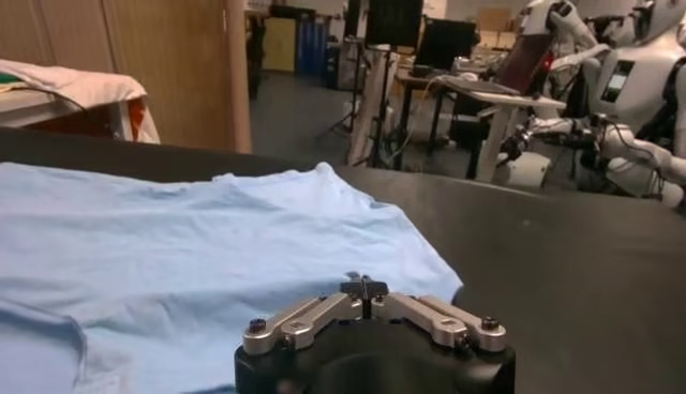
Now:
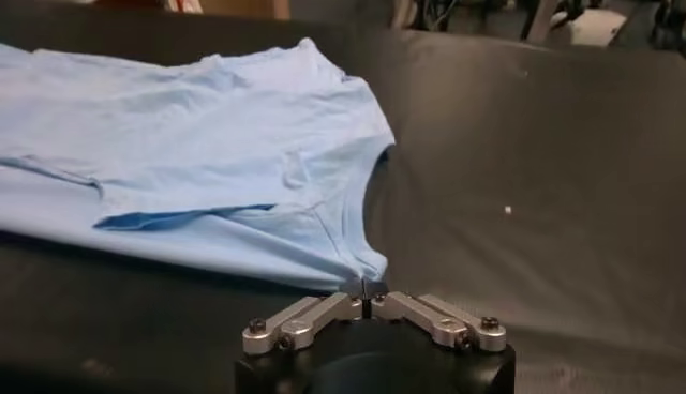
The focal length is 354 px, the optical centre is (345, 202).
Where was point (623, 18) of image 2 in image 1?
[548, 160]
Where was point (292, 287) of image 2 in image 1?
out of view
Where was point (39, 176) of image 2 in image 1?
out of view
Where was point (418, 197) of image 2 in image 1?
out of view
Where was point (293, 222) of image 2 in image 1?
out of view
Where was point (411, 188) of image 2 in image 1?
out of view
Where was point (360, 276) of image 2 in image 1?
out of view
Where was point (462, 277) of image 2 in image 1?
out of view
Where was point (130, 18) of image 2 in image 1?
[54, 142]
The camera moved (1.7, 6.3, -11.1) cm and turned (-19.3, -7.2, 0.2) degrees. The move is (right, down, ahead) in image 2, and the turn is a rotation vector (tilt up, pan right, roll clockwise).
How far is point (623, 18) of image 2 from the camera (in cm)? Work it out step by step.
Match in image 1: (548, 160)
Lens distortion: small
Corrected for the turn = (548, 160) rotated by (19.3, 7.2, -0.2) degrees = (640, 17)
Parallax in x = 640 - 623 = 17 px
Pixels from centre = 640 - 345 = 295 px
Depth = (focal length × move right - pixels from centre × move ahead) / parallax = (354 × 1.7 - 295 × (-11.1)) / 17 = (601.8 - (-3274.5)) / 17 = 3876.3 / 17 = 228.0 cm
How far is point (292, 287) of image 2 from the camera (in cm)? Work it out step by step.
Match in image 1: out of view, so can't triangulate
Depth ≈ 25.6 cm
